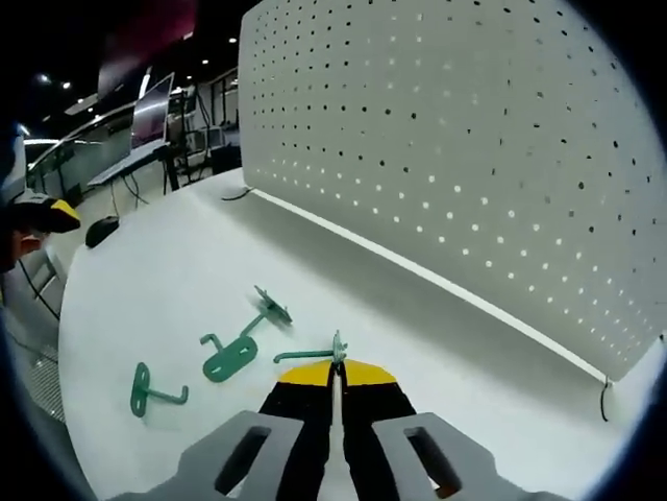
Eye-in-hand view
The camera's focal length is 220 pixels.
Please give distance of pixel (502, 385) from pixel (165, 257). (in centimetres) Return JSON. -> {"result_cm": 39.1}
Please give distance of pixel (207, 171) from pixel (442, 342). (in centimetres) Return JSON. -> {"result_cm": 423.3}
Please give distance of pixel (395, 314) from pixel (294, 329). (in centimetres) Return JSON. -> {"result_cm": 8.6}
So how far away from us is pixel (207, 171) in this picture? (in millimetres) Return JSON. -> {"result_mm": 3237}
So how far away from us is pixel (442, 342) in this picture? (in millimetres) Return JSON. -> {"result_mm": 159}
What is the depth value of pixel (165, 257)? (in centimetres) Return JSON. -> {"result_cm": 22.4}
